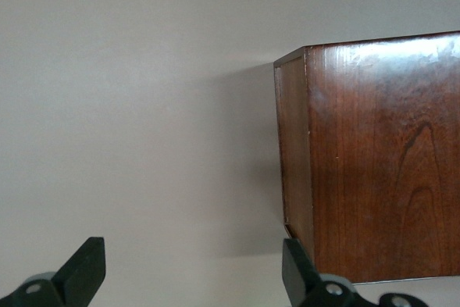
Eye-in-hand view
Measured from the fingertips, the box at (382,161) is 344 millimeters away.
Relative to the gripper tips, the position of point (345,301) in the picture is lower.
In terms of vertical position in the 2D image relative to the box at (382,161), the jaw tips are further down.
